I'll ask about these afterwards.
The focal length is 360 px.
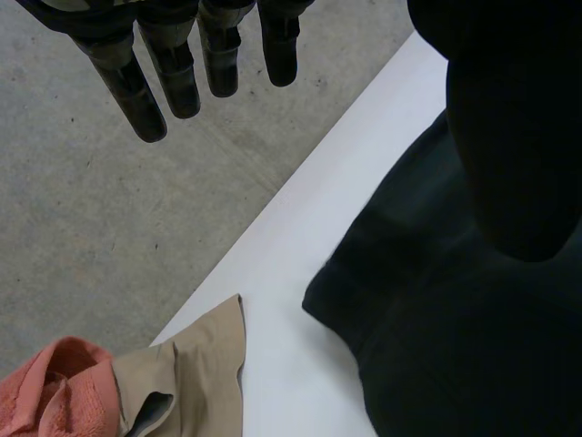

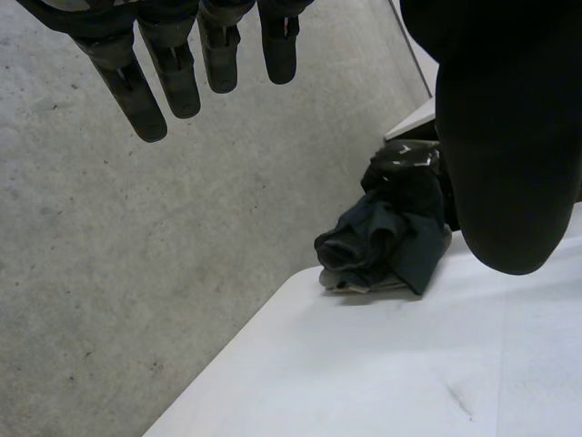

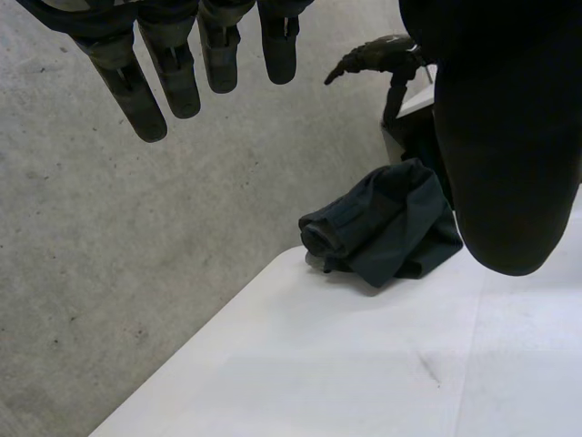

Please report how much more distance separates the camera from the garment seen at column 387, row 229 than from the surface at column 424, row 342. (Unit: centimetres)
15.3 cm

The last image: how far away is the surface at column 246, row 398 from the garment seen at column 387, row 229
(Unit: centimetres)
31.5 cm

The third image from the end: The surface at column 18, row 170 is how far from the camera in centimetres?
51.5 cm

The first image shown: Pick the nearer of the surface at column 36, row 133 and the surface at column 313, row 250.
The surface at column 313, row 250

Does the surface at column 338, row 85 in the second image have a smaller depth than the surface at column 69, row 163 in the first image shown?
No

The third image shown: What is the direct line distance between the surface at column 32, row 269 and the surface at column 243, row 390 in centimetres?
37.9 cm

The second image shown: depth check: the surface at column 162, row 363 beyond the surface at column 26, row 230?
Yes

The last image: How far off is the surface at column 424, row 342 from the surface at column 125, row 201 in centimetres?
57.6 cm

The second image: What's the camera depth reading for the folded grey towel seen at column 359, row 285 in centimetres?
59.7 cm

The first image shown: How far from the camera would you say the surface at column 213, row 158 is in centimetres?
61.6 cm

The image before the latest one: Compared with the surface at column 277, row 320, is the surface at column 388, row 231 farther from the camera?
No

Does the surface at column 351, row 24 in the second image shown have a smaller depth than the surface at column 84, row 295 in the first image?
No

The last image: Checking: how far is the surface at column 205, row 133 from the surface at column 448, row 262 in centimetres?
62.2 cm

